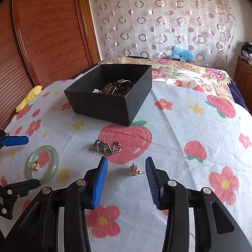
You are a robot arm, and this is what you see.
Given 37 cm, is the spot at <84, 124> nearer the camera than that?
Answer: yes
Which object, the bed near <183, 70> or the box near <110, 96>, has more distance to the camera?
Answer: the bed
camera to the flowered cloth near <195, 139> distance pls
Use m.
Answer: 0.154 m
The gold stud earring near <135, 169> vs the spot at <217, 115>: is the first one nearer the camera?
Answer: yes
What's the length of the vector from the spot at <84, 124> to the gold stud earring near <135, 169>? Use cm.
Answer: 12.4 cm
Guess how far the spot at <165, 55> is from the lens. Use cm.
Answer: 165.1 cm
